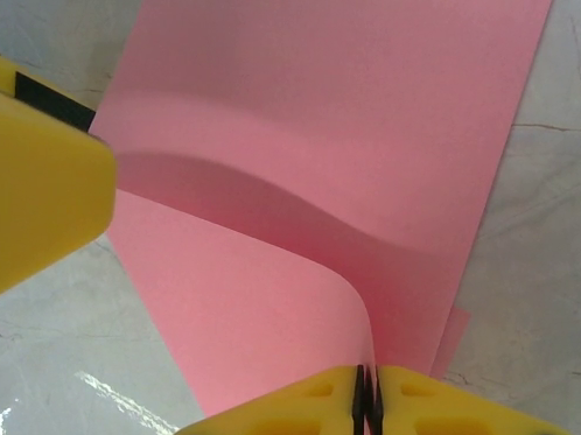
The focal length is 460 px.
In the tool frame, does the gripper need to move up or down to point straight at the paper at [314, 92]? up
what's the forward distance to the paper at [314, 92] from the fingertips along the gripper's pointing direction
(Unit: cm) 4.1
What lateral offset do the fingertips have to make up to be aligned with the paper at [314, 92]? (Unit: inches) 0.5 to the left
